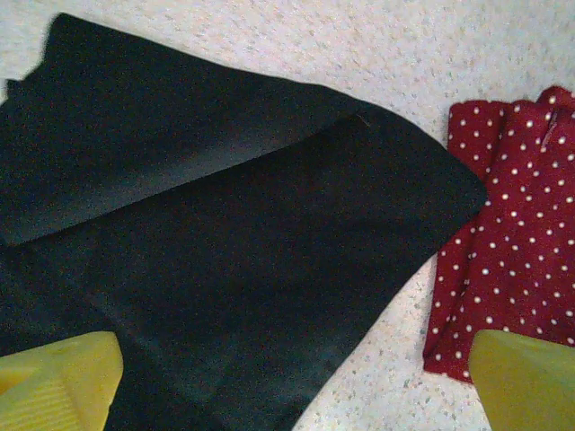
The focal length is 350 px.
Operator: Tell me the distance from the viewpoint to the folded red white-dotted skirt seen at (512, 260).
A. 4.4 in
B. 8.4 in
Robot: B. 8.4 in
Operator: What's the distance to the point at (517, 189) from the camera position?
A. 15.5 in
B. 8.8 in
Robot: B. 8.8 in
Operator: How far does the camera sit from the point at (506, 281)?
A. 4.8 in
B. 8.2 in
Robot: B. 8.2 in
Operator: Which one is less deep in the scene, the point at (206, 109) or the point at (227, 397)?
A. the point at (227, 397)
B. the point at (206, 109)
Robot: A. the point at (227, 397)
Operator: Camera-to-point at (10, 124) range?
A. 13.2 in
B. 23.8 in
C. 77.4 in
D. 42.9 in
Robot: A. 13.2 in
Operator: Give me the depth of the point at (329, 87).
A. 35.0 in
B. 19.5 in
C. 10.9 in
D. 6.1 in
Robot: C. 10.9 in
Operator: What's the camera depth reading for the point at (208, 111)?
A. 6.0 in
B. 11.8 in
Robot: B. 11.8 in
